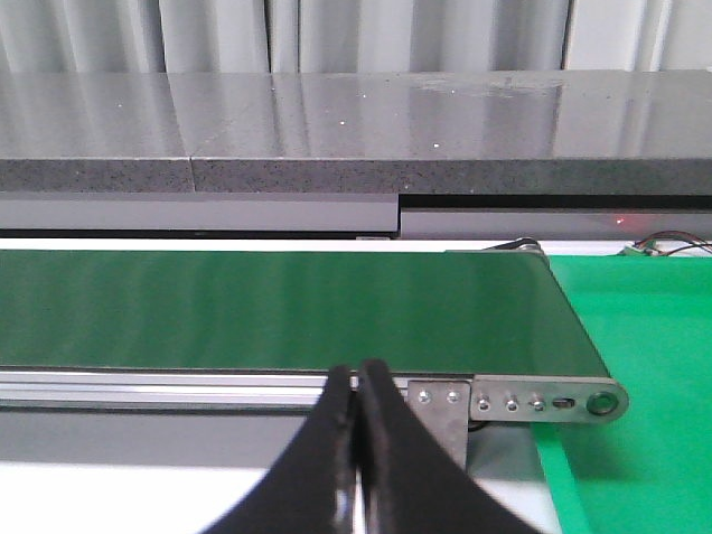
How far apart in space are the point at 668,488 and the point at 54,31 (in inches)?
53.68

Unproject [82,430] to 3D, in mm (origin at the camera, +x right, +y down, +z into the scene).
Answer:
(-180, 107, 367)

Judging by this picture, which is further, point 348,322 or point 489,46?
point 489,46

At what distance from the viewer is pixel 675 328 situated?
0.452 m

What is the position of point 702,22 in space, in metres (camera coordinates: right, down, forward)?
(0.659, -0.465, 1.049)

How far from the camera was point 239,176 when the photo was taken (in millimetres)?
582

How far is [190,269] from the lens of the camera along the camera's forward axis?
1.352 feet

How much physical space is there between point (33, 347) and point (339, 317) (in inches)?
7.18

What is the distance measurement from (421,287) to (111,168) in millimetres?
383

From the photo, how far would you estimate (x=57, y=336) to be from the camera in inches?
13.32

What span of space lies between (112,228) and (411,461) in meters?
0.627

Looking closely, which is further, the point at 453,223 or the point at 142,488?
the point at 453,223

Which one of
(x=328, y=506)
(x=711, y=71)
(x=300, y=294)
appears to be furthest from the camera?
(x=711, y=71)

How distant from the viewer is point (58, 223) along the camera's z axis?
24.76 inches

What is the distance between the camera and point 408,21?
1.123m

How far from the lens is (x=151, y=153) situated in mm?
594

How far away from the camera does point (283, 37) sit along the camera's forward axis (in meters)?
1.134

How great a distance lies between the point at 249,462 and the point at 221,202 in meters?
0.341

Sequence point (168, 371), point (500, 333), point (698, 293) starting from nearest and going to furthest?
point (168, 371) < point (500, 333) < point (698, 293)

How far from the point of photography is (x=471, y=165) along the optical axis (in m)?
0.567

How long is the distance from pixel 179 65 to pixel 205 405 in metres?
1.042

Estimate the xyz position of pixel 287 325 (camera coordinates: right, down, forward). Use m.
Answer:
(-0.043, 0.036, 0.345)

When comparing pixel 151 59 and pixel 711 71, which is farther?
pixel 151 59
